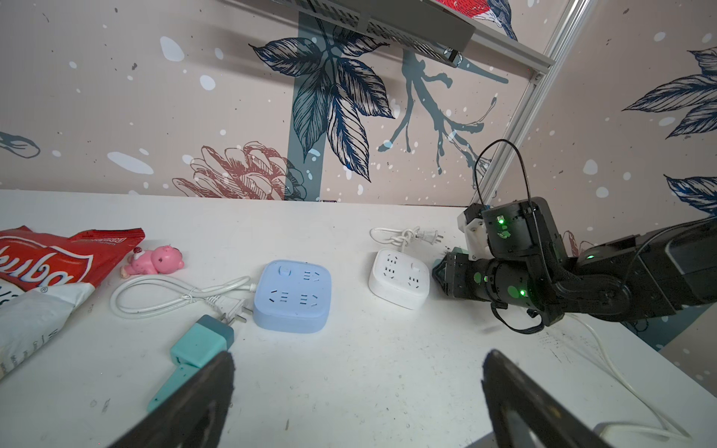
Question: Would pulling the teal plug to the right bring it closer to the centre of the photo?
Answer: Yes

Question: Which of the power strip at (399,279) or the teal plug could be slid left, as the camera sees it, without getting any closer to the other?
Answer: The teal plug

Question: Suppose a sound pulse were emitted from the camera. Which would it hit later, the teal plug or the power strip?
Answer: The power strip

